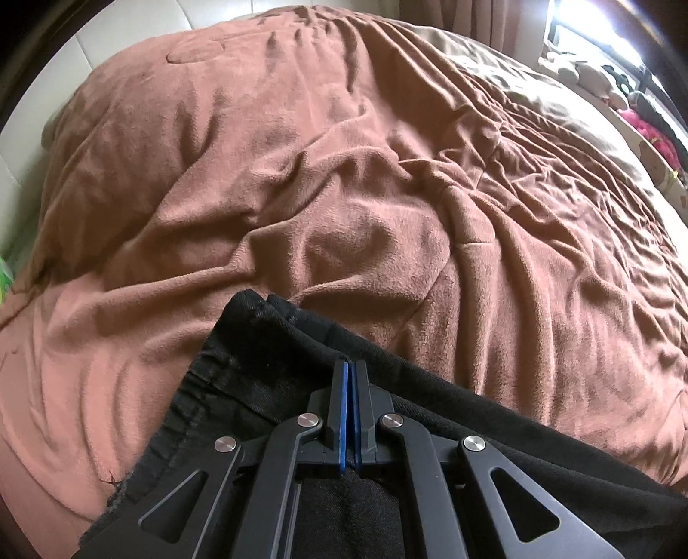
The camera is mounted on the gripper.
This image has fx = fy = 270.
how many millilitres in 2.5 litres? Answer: 2.5 litres is 2500 millilitres.
Tell me the distance from the viewpoint to the point at 531,142. Roughly is fine. Write numbers in words. Answer: Twenty-six centimetres
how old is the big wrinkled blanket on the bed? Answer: I can't tell its age from a photo.
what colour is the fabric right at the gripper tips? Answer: It's black.
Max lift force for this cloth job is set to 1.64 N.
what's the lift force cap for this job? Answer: It's capped at 1.64 N.
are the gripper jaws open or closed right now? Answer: The gripper is closed, with its two fingertips together.
Estimate how far from the lens the brown blanket at 344,172 is. Roughly is fine. Write numbers in words. Answer: Sixteen centimetres
